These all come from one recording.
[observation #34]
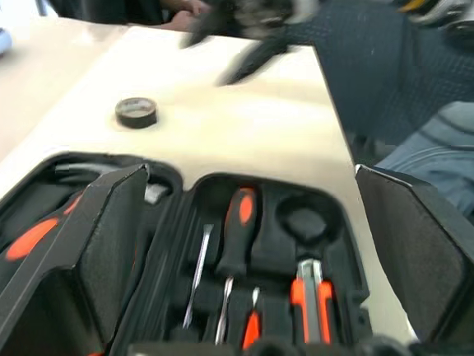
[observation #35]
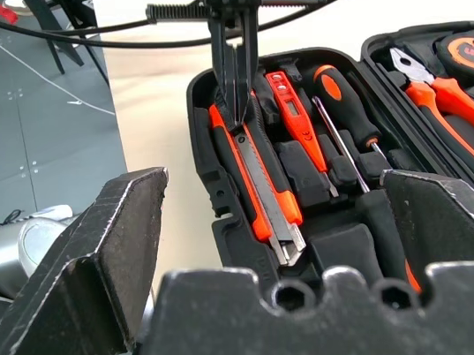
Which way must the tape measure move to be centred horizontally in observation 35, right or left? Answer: Left.
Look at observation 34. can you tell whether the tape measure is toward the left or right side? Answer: Left.
